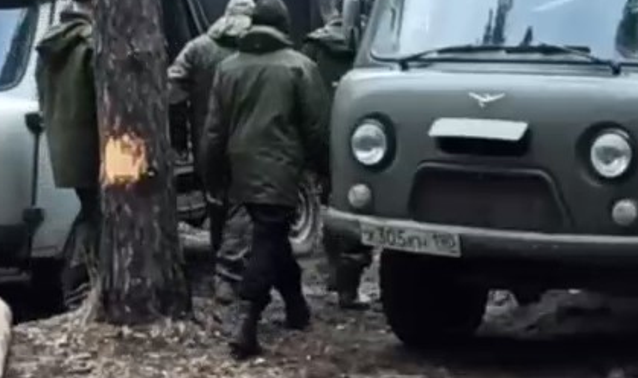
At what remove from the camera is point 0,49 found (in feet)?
38.0

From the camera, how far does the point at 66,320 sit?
1005 cm

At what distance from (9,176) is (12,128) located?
28 centimetres

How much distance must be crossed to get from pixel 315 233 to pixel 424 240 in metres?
5.35

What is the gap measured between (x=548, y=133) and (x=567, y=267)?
29.1 inches

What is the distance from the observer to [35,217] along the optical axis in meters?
11.1

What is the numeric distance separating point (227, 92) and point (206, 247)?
4695 mm

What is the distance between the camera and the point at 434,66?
9277 millimetres

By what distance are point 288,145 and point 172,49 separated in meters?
3.92

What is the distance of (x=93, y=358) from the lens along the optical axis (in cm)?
937

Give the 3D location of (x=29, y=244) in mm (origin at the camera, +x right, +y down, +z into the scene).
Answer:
(-1728, 334, 11195)

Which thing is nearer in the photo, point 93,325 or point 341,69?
point 93,325

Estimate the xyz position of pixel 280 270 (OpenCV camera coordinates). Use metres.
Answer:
(-0.20, 0.43, 9.89)

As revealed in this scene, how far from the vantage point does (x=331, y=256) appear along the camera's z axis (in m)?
11.5

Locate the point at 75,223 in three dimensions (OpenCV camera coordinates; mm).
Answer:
(-1469, 209, 11298)

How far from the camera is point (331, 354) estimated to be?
9714 millimetres

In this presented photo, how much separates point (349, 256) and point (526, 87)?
245 cm

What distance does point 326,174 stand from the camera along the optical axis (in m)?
10.6

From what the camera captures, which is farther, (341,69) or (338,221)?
(341,69)

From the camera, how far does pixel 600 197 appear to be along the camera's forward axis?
28.6ft
